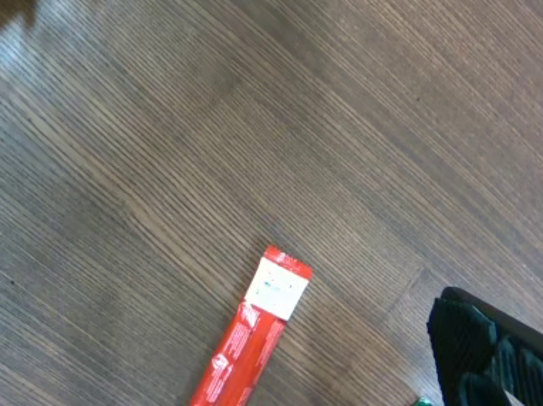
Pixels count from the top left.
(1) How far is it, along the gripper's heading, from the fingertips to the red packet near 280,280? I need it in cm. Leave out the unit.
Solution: 12.7
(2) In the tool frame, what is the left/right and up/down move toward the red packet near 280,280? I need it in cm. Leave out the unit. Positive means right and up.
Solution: [4.3, -10.4]
